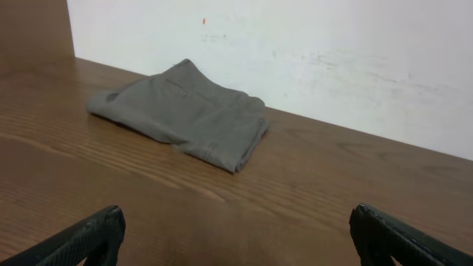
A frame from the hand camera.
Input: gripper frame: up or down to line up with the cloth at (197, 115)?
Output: Go down.
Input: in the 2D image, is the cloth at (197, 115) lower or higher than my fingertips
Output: In the 2D image, the cloth at (197, 115) appears higher than the fingertips.
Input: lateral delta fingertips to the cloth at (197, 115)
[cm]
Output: 7.5 centimetres left, more or less.
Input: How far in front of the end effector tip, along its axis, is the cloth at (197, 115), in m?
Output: 0.344 metres.
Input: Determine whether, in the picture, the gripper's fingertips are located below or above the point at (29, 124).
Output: In the picture, the gripper's fingertips are below the point at (29, 124).
